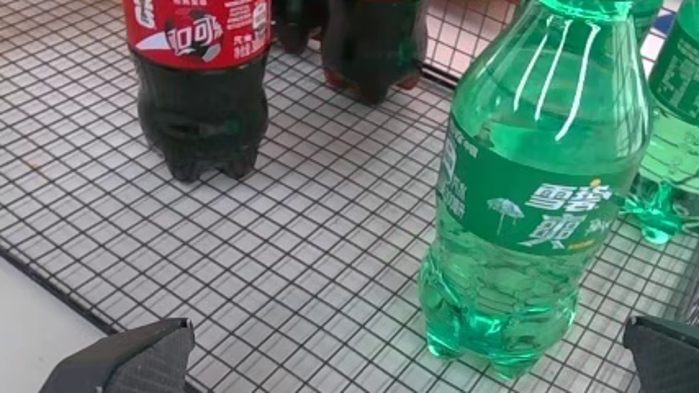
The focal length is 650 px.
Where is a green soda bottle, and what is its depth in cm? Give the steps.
Location: (542, 161)
Edges: (453, 102), (639, 164)
Apparent span = sqrt((639 - 453)**2 + (164 - 102)**2) = 196 px
Physical span ~ 6.1 cm
Distance = focal length * physical span / apparent span = 650 * 6.1 / 196 = 20.2 cm
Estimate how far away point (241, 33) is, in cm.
27.2
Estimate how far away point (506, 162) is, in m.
0.193
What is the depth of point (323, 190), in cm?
33.3
